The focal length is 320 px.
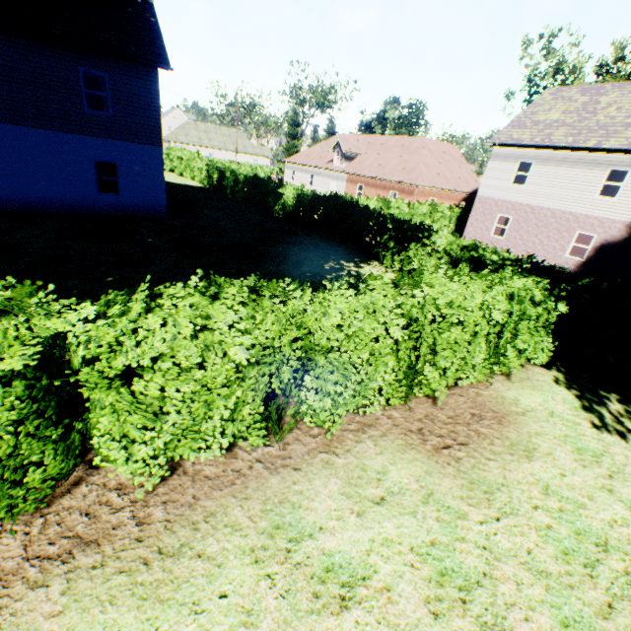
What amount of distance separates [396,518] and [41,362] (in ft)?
14.7

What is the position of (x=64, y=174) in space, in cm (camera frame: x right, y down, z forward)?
(-1156, -652, 1454)

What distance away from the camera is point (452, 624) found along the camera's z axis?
125 inches

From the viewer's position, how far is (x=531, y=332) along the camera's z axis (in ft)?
22.8

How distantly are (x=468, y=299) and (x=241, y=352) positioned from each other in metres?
4.31

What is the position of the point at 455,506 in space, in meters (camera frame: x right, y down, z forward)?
(1.94, 2.64, 4.36)

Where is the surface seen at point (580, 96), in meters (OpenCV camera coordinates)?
(17.84, -14.79, 21.27)

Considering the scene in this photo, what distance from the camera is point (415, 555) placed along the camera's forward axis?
3717mm

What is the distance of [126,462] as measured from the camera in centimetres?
423

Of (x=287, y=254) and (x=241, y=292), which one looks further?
(x=287, y=254)

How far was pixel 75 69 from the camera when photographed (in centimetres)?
1329

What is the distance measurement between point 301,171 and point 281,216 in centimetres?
2329

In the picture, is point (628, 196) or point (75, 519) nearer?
point (75, 519)

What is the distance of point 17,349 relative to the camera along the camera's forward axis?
2.90m

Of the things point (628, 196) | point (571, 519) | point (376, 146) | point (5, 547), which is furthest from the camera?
point (376, 146)

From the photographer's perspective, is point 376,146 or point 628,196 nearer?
point 628,196

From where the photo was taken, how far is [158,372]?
3.49 m

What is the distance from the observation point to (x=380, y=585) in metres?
3.40

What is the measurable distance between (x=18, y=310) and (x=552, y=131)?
90.2 feet

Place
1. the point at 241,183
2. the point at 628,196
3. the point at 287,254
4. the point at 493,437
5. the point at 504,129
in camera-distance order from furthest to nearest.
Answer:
the point at 241,183 > the point at 504,129 > the point at 628,196 > the point at 287,254 > the point at 493,437

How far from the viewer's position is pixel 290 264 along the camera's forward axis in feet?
43.2

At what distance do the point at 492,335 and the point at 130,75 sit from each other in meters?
18.2

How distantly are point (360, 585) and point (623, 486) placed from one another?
15.9 feet
